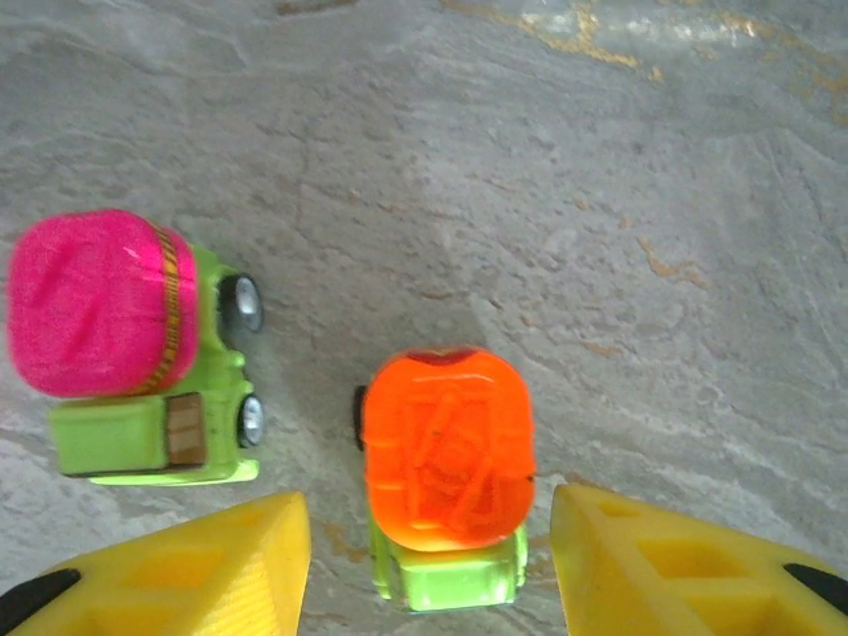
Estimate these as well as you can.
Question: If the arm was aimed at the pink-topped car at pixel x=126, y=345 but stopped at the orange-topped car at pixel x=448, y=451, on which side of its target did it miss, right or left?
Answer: right

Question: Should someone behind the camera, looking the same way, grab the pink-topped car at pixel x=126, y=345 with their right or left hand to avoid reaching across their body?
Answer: left

